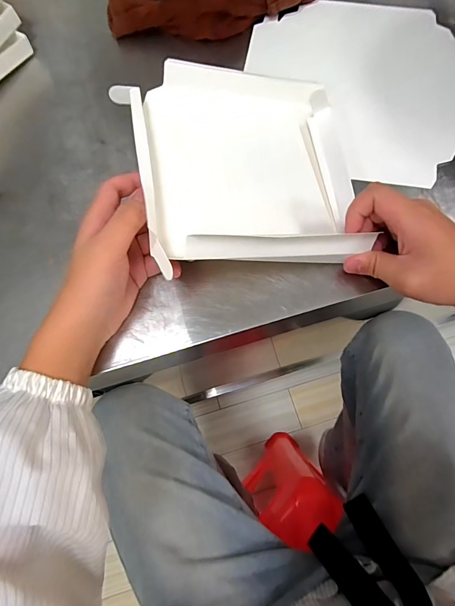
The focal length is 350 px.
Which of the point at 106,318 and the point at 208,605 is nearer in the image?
the point at 106,318

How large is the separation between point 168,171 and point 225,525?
424 mm

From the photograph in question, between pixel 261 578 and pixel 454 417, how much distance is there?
0.308 metres

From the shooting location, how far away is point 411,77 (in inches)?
15.96

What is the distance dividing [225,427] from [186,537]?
2.207ft

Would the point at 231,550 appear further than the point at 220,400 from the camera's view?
No

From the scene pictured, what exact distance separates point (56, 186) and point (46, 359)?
0.213 meters

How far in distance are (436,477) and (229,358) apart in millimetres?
759

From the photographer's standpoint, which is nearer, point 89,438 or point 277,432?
point 89,438

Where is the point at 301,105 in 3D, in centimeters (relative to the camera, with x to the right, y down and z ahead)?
(7.6, -20.3, 36.4)

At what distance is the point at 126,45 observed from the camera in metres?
0.465

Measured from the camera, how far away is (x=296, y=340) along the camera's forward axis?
1.135m

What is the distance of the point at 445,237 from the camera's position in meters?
0.272

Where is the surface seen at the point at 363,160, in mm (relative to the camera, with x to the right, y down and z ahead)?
(141, -148, 367)

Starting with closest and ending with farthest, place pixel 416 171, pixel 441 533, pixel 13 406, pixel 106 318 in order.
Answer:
pixel 13 406, pixel 106 318, pixel 416 171, pixel 441 533

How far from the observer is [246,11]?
1.414 ft

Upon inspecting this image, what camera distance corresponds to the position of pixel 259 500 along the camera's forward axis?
2.723 feet

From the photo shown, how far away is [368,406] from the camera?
0.521 meters

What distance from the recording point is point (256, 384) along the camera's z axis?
1131 millimetres

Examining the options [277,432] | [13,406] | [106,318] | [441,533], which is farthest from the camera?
[277,432]

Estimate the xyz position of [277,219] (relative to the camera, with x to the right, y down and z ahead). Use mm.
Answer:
(48, -80, 340)

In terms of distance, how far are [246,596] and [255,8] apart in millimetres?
689

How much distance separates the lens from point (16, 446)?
232 millimetres
